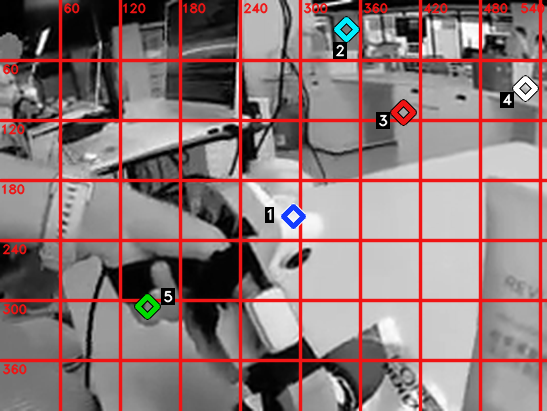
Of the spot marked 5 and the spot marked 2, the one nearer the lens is the spot marked 5.
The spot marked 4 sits 2.60 m from the camera.
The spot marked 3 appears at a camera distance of 2.99 m.
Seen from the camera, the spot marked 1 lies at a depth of 0.27 m.
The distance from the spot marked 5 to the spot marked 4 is 3.15 m.
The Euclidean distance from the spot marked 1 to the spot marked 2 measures 5.66 m.
